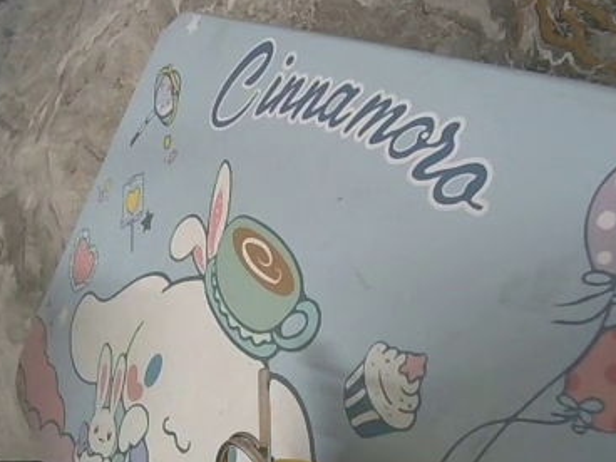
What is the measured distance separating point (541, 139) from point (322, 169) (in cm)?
4.3

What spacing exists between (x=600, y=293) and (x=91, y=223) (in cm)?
14.9

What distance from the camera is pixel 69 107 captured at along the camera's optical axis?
0.446 m

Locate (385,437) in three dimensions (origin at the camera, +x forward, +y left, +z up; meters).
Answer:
(0.098, -0.011, -0.031)

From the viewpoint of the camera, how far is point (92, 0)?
474mm

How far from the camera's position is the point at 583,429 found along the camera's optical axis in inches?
3.10

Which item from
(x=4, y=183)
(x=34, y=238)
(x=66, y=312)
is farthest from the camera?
(x=4, y=183)

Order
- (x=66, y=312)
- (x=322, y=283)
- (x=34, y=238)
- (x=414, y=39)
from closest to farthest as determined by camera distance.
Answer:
(x=322, y=283) → (x=66, y=312) → (x=414, y=39) → (x=34, y=238)

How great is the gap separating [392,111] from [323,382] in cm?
4.8

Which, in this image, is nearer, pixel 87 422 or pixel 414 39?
pixel 87 422

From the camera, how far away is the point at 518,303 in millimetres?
89

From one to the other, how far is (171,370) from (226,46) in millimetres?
81

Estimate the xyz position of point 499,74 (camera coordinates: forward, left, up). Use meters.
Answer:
(0.102, -0.029, 0.024)

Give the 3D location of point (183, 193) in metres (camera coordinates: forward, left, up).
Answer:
(0.158, 0.031, 0.009)

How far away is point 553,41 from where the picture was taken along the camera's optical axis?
18.8 centimetres

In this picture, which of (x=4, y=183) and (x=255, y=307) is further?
(x=4, y=183)

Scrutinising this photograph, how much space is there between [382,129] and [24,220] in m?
0.393

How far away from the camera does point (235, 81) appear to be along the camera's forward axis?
155 mm

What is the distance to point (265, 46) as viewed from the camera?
0.151m

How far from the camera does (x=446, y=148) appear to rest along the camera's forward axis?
10.5 cm

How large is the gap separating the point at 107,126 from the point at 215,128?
10.09 inches

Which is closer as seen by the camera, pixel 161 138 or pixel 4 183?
pixel 161 138

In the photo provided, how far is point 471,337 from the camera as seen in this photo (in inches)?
3.64
